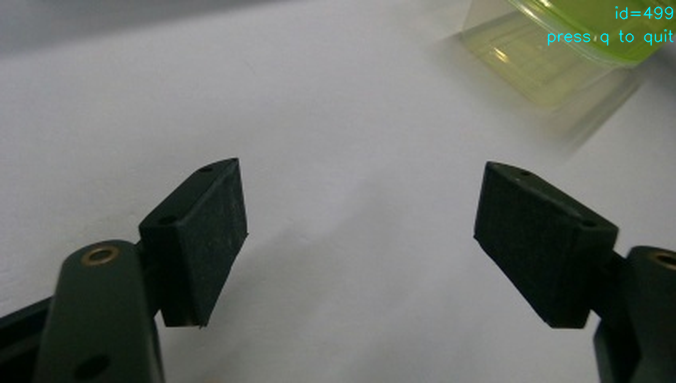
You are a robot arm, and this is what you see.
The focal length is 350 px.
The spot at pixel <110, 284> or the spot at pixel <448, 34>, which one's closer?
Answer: The spot at pixel <110, 284>
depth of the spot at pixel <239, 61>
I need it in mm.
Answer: 181 mm
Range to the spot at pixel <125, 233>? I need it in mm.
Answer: 119 mm
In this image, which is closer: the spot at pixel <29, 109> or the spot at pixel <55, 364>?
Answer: The spot at pixel <55, 364>
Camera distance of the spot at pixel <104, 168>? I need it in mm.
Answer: 130 mm
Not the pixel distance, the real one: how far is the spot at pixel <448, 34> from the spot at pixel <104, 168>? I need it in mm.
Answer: 235 mm
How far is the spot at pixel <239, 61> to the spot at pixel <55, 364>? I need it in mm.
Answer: 163 mm
